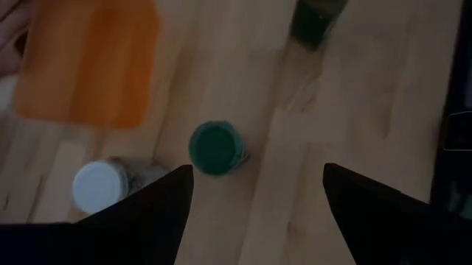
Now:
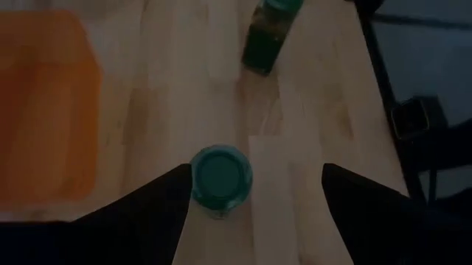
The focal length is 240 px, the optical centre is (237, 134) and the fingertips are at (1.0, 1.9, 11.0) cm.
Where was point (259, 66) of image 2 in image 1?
[307, 40]
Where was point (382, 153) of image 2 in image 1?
[416, 158]
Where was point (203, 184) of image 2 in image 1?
[200, 151]
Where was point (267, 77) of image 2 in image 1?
[314, 52]
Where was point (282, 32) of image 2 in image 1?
[328, 11]
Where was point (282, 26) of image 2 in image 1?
[329, 5]
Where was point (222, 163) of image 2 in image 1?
[220, 137]
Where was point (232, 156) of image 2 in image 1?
[229, 134]
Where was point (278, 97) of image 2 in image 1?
[318, 77]
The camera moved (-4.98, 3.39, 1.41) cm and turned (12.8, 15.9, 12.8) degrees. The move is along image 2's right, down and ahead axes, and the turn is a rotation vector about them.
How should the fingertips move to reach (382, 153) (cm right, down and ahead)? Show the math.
Match in image 1: (416, 158)
Lens distortion: small
Corrected for the turn = (416, 158) rotated by (-12.8, -15.9, -12.8) degrees = (338, 177)
Shift in x = 338 - 382 = -44 px
Pixels from centre = 338 - 237 = 101 px
Depth = (focal length * move right - pixels from centre * move ahead) / shift = (240 * (-4.98) - 101 * 1.41) / (-44) = (-1195.2 - 142.41) / (-44) = -1337.61 / (-44) = 30.4 cm
Right of the camera ~ 18.5 cm
Down from the camera ~ 2.4 cm
From the fingertips = (right, down, depth) - fingertips = (18.5, 2.4, 30.4) - (1.0, 1.9, 11.0) = (17.5, 0.5, 19.4) cm
Is that point where the fingertips would close? no
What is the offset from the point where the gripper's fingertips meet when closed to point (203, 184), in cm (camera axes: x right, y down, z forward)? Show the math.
Match in image 1: (200, 151)
Lens distortion: small
Corrected for the turn = (200, 151) rotated by (-12.8, -15.9, -12.8) degrees = (135, 228)
Shift in x = 135 - 203 = -68 px
Pixels from centre = 135 - 237 = -102 px
Depth = (focal length * move right - pixels from centre * move ahead) / shift = (240 * (-4.98) - (-102) * 1.41) / (-68) = (-1195.2 - (-143.82)) / (-68) = -1051.38 / (-68) = 15.5 cm
Right of the camera = (x - centre x) * depth / focal length = (203 - 237) * 15.5 / 240 = -2.2 cm
Down from the camera = (y - centre y) * depth / focal length = (184 - 134) * 15.5 / 240 = 3.2 cm
From the fingertips = (right, down, depth) - fingertips = (-2.2, 3.2, 15.5) - (1.0, 1.9, 11.0) = (-3.2, 1.3, 4.5) cm
Is that point where the fingertips would close? no
